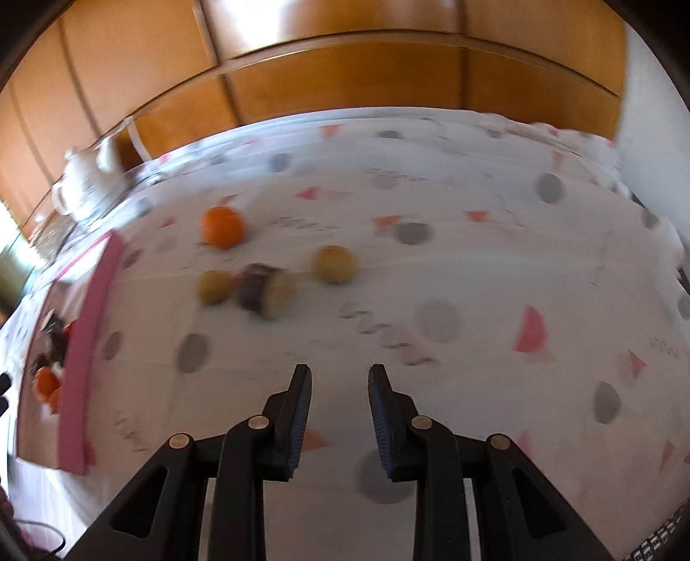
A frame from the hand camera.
Prompt: closest to cam between the spot at pixel (336, 489) and the spot at pixel (484, 284)?
(1) the spot at pixel (484, 284)
(2) the spot at pixel (336, 489)
Response: 2

Prompt: closest to cam between the spot at pixel (213, 268) and the spot at pixel (182, 413)?
(1) the spot at pixel (213, 268)
(2) the spot at pixel (182, 413)
Response: 2

Prompt: closest to cam between the spot at pixel (453, 116) and the spot at pixel (532, 436)?
(1) the spot at pixel (453, 116)
(2) the spot at pixel (532, 436)
Response: 2

Prompt: Depth estimate for the spot at pixel (268, 151), please.
(1) 29 centimeters
(2) 13 centimeters
Response: 1

Prompt: Estimate the true distance between the spot at pixel (532, 436) and the spot at pixel (484, 284).
(1) 10 centimeters
(2) 6 centimeters
Response: 1

Prompt: What is the distance between the spot at pixel (336, 489) and the spot at pixel (268, 151), measured point to point?
(1) 35 centimeters
(2) 117 centimeters
(3) 64 centimeters
(4) 215 centimeters
Response: 1

